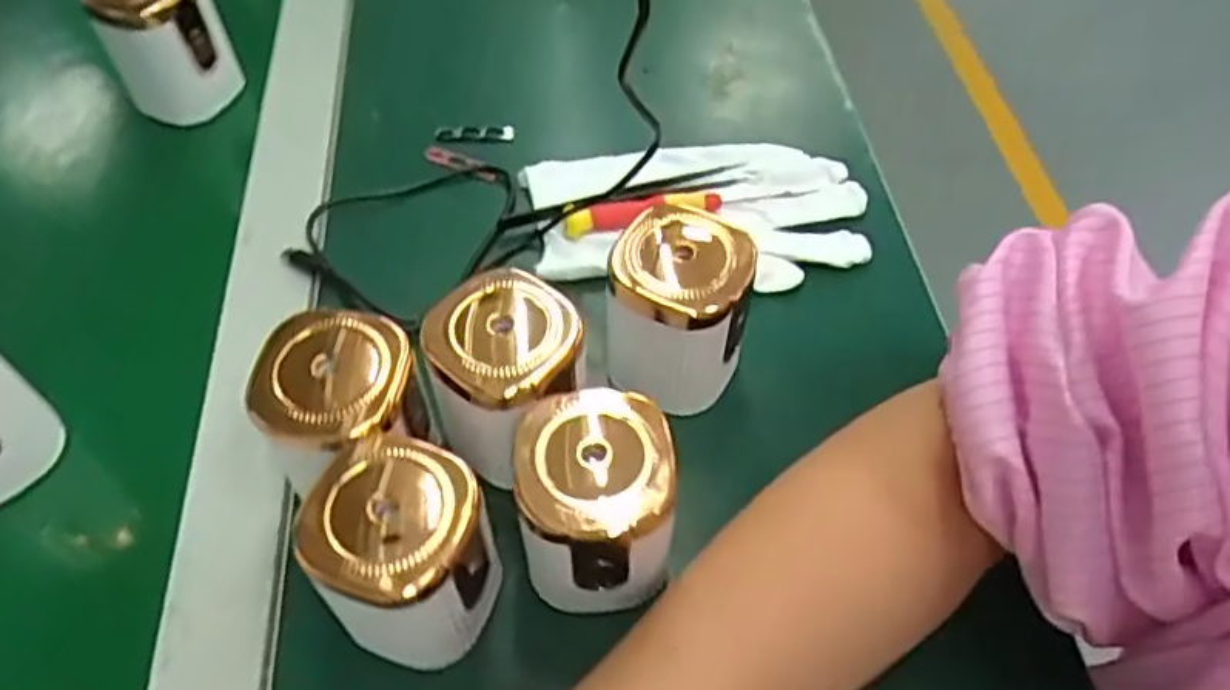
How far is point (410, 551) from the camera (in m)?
0.28
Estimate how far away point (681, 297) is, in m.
0.34
